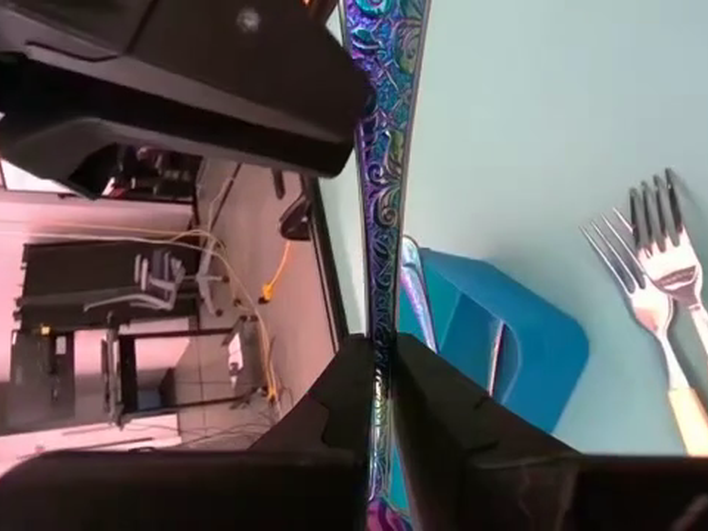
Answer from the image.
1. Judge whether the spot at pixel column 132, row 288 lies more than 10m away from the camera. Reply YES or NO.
NO
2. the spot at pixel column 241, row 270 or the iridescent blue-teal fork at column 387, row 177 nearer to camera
the iridescent blue-teal fork at column 387, row 177
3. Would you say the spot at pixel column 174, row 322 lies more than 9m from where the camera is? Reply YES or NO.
NO
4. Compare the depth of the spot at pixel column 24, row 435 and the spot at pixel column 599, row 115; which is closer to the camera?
the spot at pixel column 599, row 115
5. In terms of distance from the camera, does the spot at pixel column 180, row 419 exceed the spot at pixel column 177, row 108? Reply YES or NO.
YES
